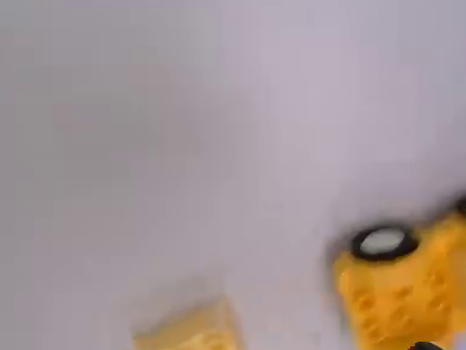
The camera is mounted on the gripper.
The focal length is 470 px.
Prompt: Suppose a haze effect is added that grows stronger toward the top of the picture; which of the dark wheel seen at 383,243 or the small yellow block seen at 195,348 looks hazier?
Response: the dark wheel

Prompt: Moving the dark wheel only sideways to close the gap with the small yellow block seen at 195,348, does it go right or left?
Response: left

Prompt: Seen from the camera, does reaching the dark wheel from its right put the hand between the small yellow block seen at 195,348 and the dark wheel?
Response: no

